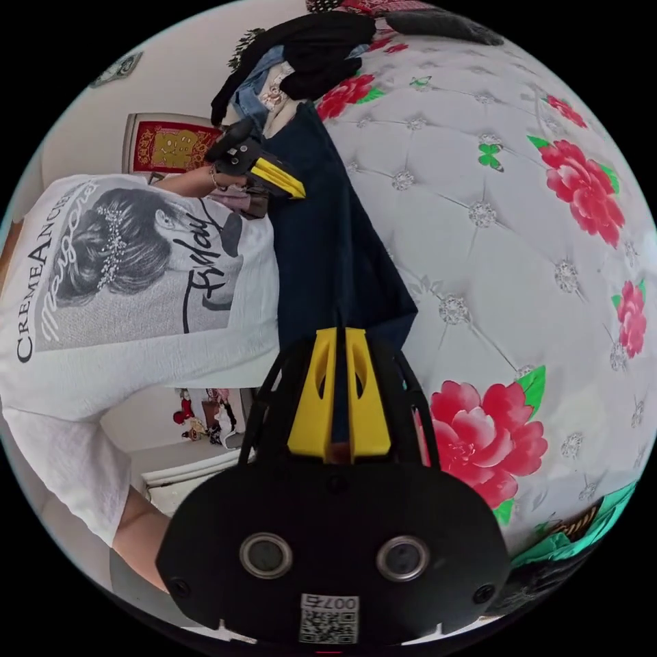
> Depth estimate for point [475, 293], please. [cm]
18.9 cm
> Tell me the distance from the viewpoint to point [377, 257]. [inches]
10.3 in
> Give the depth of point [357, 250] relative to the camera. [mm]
276 mm
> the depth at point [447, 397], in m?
0.221 m
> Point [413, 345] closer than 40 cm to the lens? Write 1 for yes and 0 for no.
1
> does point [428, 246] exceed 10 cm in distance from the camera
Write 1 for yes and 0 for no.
1
